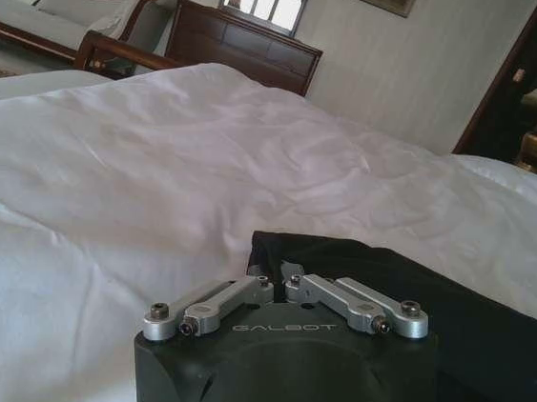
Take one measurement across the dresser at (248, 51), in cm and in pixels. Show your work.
True size ≈ 114.9 cm
Opposite edges: (172, 27), (314, 72)
Apparent size = sqrt((314 - 172)^2 + (72 - 27)^2) = 149 px
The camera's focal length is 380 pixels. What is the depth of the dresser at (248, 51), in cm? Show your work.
Distance from the camera = focal length * true size / apparent size = 380 * 114.9 / 149 = 293.0 cm
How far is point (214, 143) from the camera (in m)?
0.496
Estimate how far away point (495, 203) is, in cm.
85.9
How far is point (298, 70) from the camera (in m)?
2.943
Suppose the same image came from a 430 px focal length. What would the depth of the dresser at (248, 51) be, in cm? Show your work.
Distance from the camera = focal length * true size / apparent size = 430 * 114.9 / 149 = 331.6 cm
